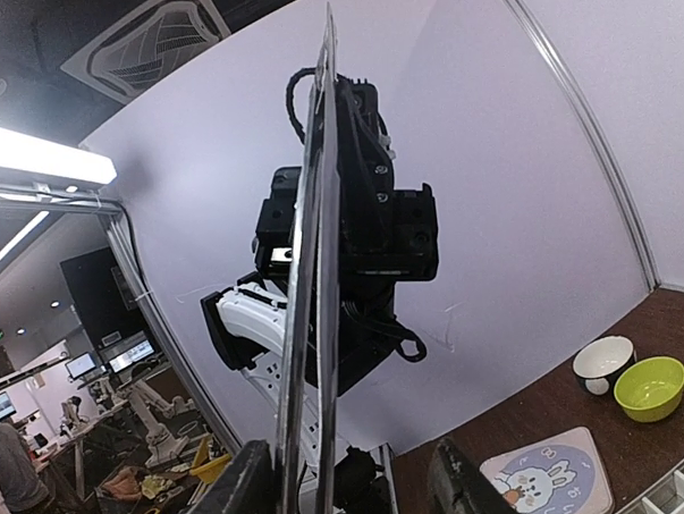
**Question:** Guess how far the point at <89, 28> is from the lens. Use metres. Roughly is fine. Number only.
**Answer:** 1.51

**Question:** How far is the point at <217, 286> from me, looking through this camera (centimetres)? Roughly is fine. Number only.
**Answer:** 72

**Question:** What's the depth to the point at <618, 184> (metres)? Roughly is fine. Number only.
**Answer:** 0.69

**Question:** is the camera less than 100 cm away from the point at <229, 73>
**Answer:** yep

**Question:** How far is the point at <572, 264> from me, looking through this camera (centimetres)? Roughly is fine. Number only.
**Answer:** 73

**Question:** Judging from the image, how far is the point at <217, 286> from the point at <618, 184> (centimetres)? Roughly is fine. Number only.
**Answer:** 89

